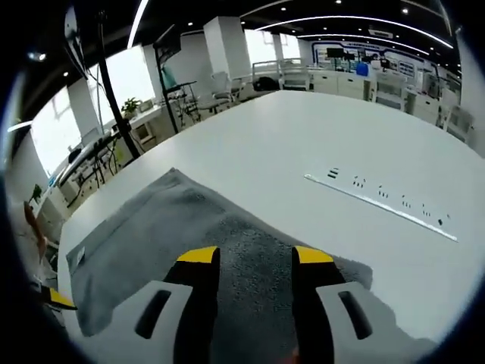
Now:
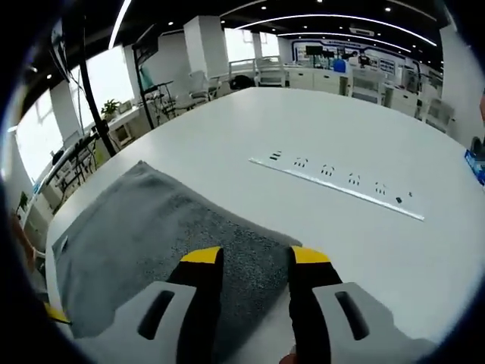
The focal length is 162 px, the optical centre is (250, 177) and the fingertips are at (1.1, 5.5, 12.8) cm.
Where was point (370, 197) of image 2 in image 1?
[403, 213]
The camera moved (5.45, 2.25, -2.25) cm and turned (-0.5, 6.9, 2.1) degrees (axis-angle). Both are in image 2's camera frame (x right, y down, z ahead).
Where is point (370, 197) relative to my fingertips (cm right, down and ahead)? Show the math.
In image 1: (403, 213)
Lens distortion: too large to triangulate
Depth ≈ 16.6 cm
Right of the camera ≈ 15.4 cm
Down from the camera ≈ 2.6 cm
From the fingertips = (right, down, depth) − fingertips = (15.4, 2.6, 16.6) − (1.1, 5.5, 12.8) = (14.3, -2.9, 3.8) cm
Between the fingers? no
